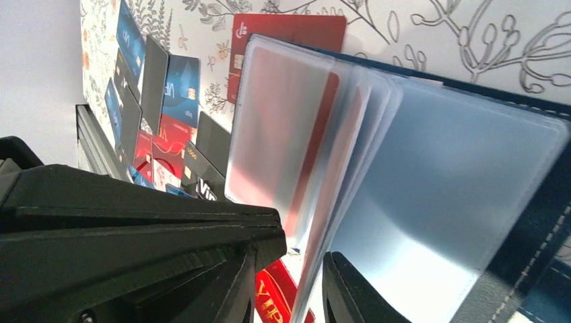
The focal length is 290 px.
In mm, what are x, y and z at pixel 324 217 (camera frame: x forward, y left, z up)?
(125, -16, -23)

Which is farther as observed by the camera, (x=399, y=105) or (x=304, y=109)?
(x=304, y=109)

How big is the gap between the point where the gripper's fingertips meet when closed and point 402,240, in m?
0.046

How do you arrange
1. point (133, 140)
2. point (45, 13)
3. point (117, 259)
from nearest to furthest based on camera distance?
1. point (117, 259)
2. point (133, 140)
3. point (45, 13)

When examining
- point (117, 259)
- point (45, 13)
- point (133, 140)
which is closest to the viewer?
point (117, 259)

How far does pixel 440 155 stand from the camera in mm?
99

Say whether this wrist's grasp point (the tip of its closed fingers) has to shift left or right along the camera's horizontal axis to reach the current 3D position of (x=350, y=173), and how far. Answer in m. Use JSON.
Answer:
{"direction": "right", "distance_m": 0.024}

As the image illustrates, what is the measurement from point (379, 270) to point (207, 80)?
169 millimetres

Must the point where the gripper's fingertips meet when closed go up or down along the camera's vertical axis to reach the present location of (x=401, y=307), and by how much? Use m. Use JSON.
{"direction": "down", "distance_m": 0.024}

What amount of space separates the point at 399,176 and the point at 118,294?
9.7 cm

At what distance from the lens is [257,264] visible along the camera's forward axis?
10.1 cm

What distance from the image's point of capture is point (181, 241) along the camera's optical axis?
3.26 inches

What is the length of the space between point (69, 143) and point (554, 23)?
738 millimetres

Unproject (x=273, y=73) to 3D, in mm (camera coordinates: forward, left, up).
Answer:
(140, 6, 44)

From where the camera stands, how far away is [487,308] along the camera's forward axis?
9.7 centimetres

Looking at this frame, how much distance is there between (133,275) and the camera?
0.245 feet

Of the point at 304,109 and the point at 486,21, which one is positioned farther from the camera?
the point at 304,109

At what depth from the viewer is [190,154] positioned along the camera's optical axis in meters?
0.243

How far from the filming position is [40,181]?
0.280ft

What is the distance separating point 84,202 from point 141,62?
0.258 metres

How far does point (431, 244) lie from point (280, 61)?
10.1cm

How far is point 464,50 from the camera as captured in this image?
3.69 inches

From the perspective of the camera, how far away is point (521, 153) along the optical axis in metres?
0.085

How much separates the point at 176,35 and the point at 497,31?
0.225 metres

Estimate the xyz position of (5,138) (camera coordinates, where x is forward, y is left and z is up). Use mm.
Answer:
(107, 105, 9)

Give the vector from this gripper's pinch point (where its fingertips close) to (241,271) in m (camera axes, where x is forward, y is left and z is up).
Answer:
(-0.018, 0.014, 0.005)
